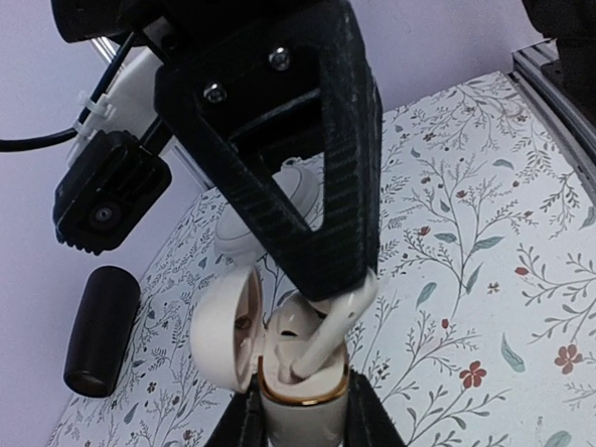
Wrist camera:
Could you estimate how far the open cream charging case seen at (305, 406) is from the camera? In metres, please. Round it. 0.07 metres
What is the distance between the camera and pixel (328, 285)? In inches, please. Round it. 3 inches
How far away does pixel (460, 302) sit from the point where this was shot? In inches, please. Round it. 9 inches
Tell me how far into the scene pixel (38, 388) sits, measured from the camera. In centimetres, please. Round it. 40 centimetres
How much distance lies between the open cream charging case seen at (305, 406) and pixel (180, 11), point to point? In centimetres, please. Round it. 11 centimetres
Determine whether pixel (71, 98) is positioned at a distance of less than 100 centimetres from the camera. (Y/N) Y
